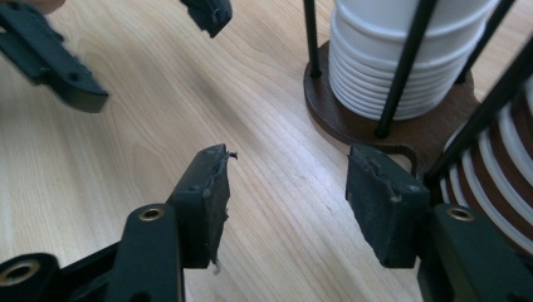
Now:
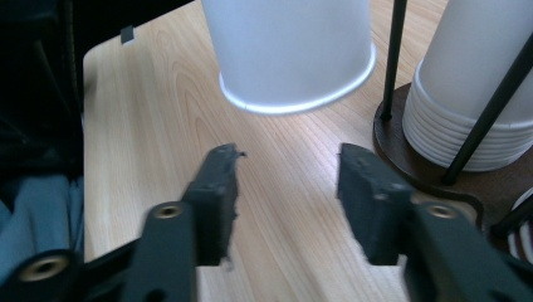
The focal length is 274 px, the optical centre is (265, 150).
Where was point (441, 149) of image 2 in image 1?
[369, 100]
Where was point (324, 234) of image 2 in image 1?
[261, 210]
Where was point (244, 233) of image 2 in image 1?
hidden
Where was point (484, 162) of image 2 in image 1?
[412, 108]
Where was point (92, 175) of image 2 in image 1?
out of view
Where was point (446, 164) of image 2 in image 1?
[377, 116]
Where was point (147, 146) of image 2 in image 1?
[55, 142]
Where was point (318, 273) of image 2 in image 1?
[257, 253]
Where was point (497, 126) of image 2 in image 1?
[417, 66]
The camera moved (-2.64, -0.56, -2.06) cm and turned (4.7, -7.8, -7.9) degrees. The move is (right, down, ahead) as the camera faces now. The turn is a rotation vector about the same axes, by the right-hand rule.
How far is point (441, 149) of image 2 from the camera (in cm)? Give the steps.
Match in image 1: (369, 100)
Lens distortion: small
With the camera's turn undone = (369, 100) rotated by (-4.7, 7.8, 7.9) degrees = (418, 139)
Shift in x = 418 - 441 = -23 px
Pixels from centre = 418 - 265 = 153 px
Depth = (focal length * move right - pixels from centre * move ahead) / shift = (274 * (-2.64) - 153 * (-2.06)) / (-23) = (-723.36 - (-315.18)) / (-23) = -408.18 / (-23) = 17.7 cm
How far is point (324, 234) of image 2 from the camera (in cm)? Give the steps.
Match in image 1: (261, 210)
Lens distortion: small
With the camera's turn undone = (261, 210) rotated by (-4.7, 7.8, 7.9) degrees = (289, 236)
Shift in x = 289 - 324 = -35 px
Pixels from centre = 289 - 265 = 24 px
Depth = (focal length * move right - pixels from centre * move ahead) / shift = (274 * (-2.64) - 24 * (-2.06)) / (-35) = (-723.36 - (-49.44)) / (-35) = -673.92 / (-35) = 19.3 cm
